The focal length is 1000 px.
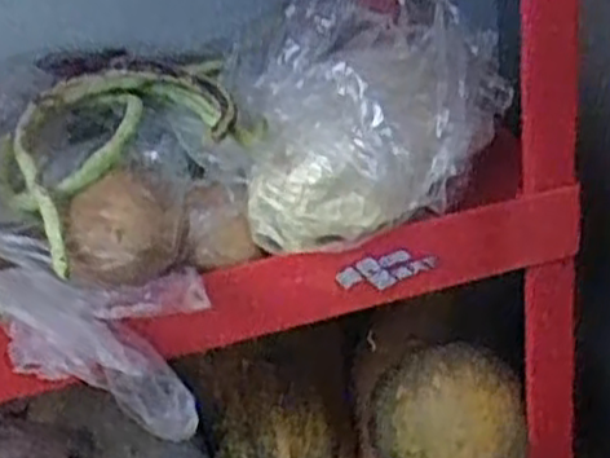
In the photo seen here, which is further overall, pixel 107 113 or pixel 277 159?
pixel 107 113

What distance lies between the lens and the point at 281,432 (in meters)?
0.82

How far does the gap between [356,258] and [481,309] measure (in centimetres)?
18.3

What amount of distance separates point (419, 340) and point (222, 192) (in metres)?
0.24

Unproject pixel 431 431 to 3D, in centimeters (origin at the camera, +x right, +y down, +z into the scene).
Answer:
(9.8, 15.7, 76.5)

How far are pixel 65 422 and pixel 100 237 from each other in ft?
0.90

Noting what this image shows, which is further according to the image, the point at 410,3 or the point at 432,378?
the point at 432,378

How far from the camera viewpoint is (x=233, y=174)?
25.77 inches

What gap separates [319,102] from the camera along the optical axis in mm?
632

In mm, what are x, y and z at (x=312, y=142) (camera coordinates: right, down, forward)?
(5, -54, 635)

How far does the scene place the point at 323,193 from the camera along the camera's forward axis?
2.118 ft

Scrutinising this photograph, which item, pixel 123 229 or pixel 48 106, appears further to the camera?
pixel 48 106

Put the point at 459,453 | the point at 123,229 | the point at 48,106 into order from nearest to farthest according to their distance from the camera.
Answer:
the point at 123,229, the point at 48,106, the point at 459,453

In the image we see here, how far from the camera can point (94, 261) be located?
0.60m

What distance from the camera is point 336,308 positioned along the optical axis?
0.69 meters

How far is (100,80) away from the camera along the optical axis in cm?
74.7

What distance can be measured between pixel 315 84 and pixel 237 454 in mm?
347

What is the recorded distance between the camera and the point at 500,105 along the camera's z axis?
83.3 cm

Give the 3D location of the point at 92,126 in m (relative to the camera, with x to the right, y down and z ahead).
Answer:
(-0.151, -0.073, 0.721)

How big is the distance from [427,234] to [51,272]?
268 mm

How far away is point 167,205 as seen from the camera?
0.65 meters

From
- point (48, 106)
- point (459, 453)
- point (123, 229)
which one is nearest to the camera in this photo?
point (123, 229)

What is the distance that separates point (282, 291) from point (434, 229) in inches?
5.10
